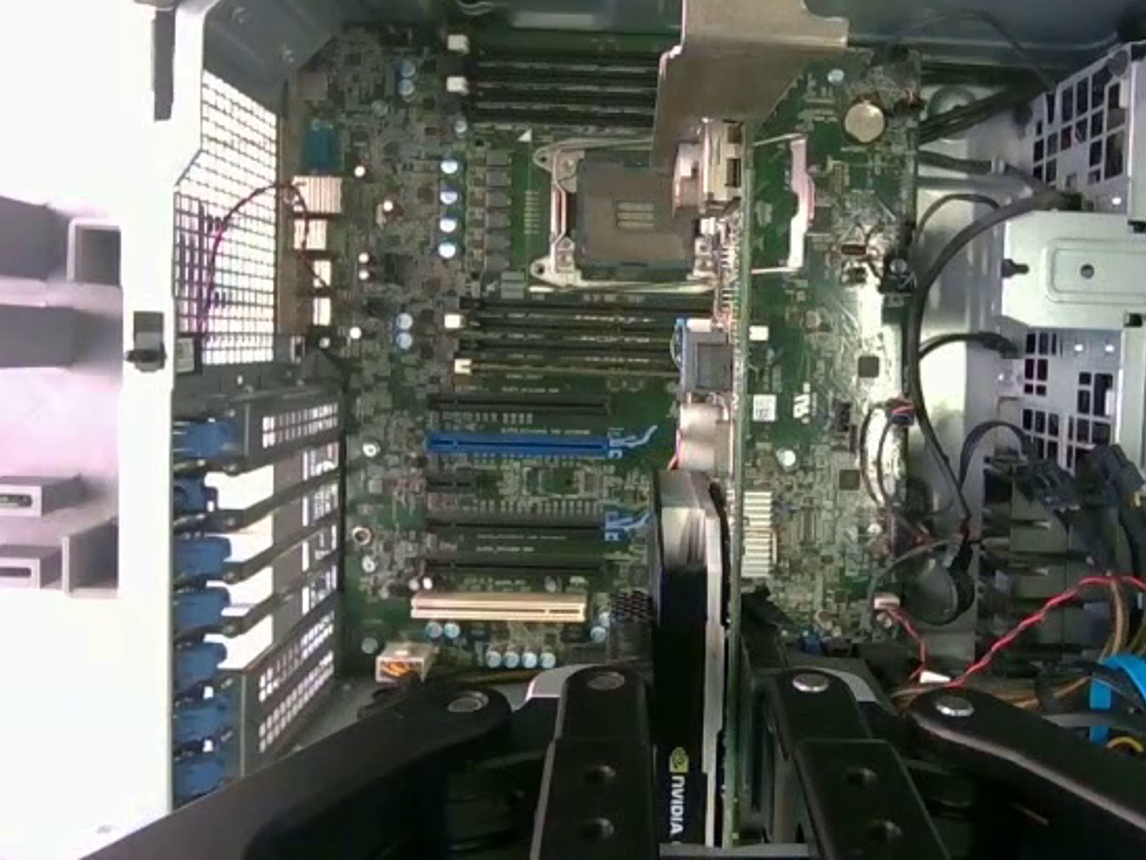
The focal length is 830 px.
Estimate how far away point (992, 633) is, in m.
0.362
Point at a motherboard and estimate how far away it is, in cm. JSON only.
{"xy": [547, 332], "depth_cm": 41.2}
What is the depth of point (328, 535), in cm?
39.7
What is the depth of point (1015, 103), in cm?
42.8
